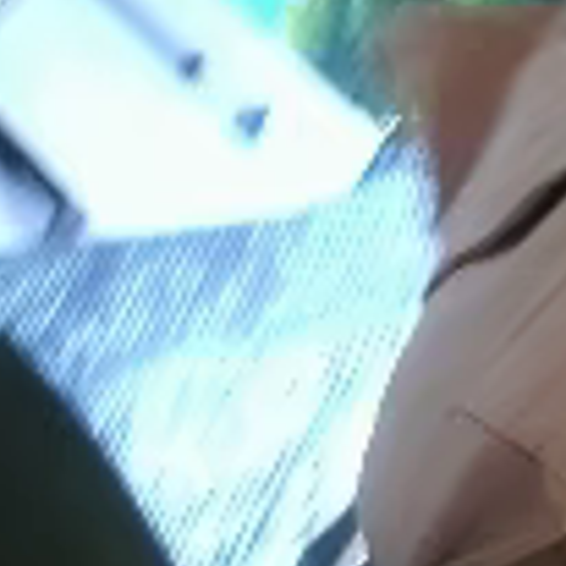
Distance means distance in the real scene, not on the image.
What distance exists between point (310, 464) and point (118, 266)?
0.438 ft

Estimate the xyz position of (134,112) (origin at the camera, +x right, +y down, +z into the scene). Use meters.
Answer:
(-0.068, -0.079, 0.623)

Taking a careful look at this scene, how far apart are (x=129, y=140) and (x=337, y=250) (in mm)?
119

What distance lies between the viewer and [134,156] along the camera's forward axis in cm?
62.1

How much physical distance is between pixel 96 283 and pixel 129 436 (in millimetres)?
74

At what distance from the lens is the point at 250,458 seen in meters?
0.582

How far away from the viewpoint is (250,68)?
1.963 feet

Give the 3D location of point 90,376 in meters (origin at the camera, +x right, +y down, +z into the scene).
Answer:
(-0.090, 0.044, 0.622)

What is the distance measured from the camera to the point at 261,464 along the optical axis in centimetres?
57.9

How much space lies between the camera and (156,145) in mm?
617

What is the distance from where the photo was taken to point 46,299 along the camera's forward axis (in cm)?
63.6

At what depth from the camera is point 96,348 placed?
62.2 centimetres

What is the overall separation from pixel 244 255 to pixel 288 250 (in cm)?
2.2

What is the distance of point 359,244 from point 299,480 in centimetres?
10.6

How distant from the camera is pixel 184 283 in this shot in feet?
1.984

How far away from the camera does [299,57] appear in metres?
0.588

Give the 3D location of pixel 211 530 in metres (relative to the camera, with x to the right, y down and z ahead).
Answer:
(-0.032, 0.110, 0.584)

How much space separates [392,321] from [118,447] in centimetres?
14.7
